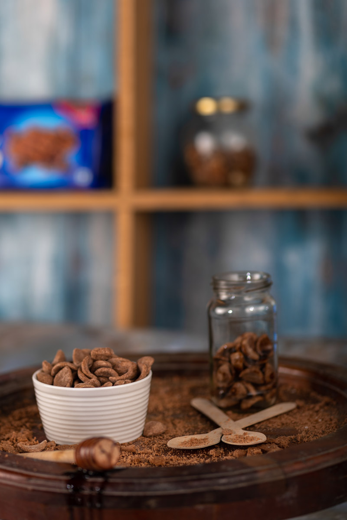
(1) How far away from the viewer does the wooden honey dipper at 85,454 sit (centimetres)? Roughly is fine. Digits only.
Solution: 49
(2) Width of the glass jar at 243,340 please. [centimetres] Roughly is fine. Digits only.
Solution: 5
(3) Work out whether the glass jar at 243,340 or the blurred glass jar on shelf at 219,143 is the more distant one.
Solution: blurred glass jar on shelf
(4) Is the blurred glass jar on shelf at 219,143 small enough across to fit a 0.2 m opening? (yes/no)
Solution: Yes.
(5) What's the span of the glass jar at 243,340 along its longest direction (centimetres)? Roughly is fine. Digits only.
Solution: 11
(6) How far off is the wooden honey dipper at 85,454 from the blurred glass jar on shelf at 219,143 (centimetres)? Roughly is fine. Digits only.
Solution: 68
